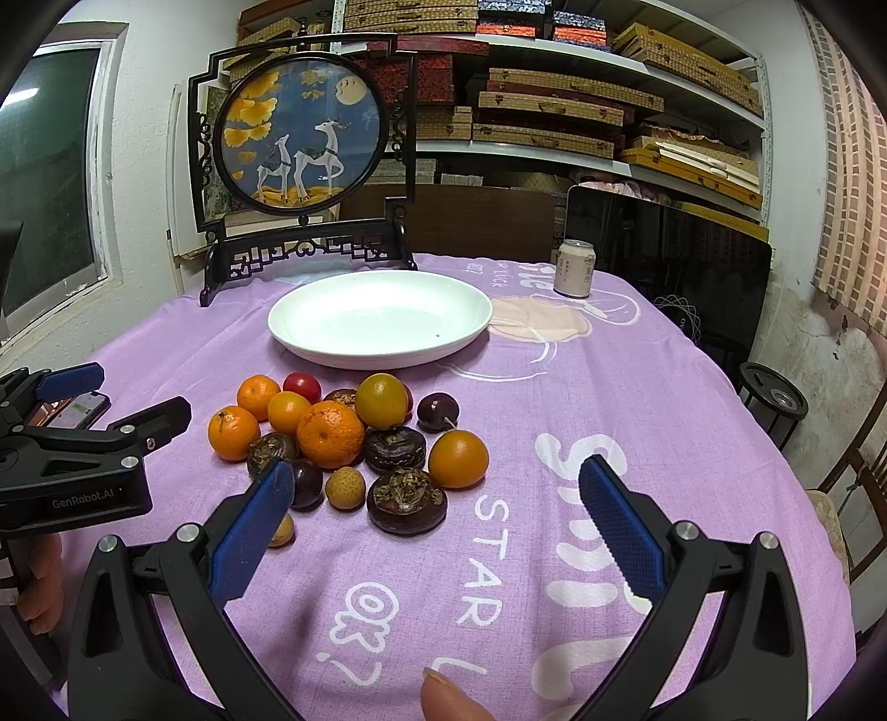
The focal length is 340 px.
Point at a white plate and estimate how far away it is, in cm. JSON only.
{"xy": [371, 319], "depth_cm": 40.7}
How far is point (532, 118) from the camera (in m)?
0.993
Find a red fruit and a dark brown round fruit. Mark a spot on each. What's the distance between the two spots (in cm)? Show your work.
Red fruit: pixel (303, 384), depth ≈ 25.9 cm
Dark brown round fruit: pixel (438, 409), depth ≈ 24.6 cm
Difference across the image ≈ 11.0 cm
Depth difference = 25.9 - 24.6 = 1.3 cm
Straight-line distance = √(difference across the image² + depth difference²) = √(11.0² + 1.3²) = 11.1 cm
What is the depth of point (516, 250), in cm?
119.3
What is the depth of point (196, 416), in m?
0.243
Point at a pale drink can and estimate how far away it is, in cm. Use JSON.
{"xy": [577, 256], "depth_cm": 49.8}
